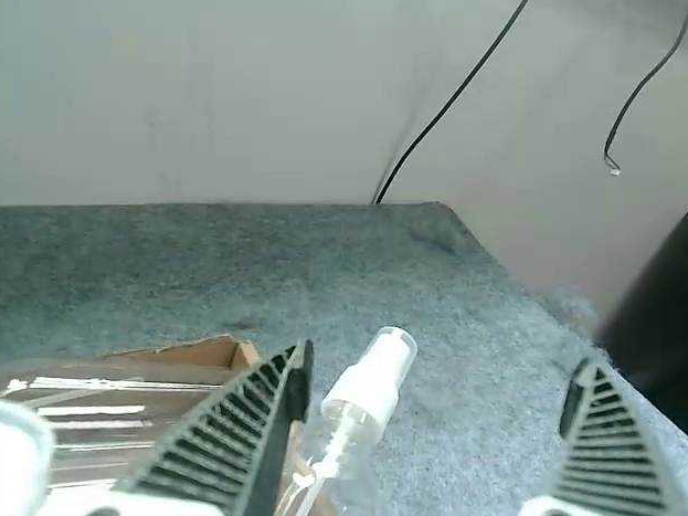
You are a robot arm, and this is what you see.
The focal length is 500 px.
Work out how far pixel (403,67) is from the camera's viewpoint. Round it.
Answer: 0.39 m
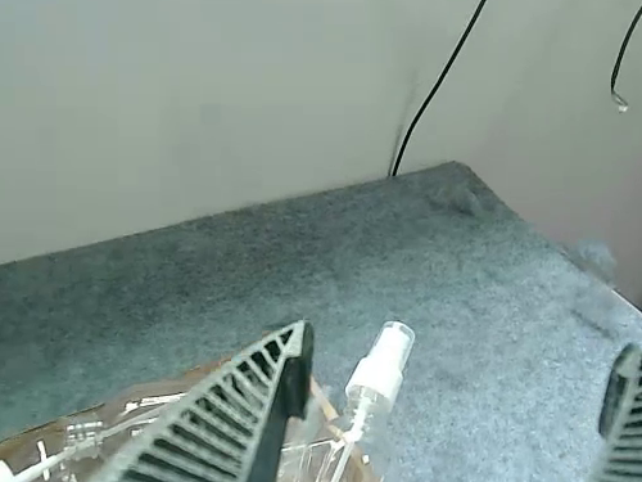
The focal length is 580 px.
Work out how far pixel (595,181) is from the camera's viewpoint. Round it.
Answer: 0.73 m
